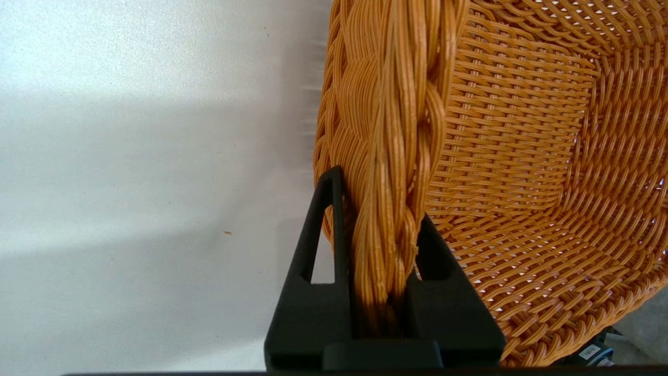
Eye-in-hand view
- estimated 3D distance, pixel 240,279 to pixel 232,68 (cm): 10
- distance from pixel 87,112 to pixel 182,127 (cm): 3
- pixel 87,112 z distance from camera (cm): 12
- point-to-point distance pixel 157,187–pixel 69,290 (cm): 5
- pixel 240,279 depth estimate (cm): 16
